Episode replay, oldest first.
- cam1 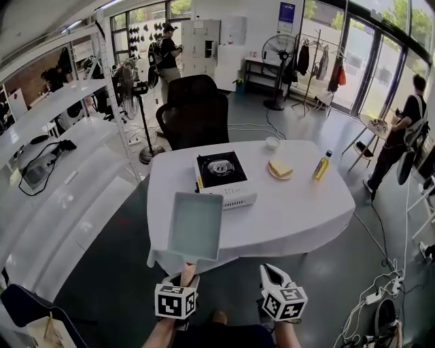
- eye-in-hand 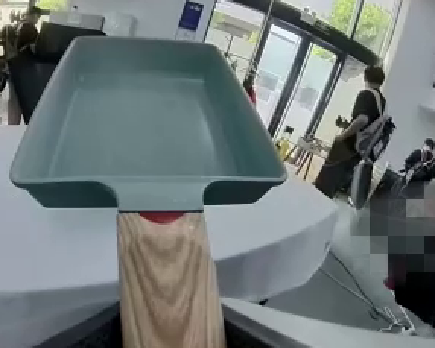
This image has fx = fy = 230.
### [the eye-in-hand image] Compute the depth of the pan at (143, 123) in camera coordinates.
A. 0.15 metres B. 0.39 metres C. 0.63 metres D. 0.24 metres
A.

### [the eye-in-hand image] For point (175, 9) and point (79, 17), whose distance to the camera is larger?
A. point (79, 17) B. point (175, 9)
B.

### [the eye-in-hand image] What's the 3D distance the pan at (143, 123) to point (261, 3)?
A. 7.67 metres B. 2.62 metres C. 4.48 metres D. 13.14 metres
C.

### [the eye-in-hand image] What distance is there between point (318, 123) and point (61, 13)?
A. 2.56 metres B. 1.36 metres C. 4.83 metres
C.

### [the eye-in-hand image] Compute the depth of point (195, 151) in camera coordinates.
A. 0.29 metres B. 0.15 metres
B.

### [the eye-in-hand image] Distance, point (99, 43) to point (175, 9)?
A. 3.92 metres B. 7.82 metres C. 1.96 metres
A.

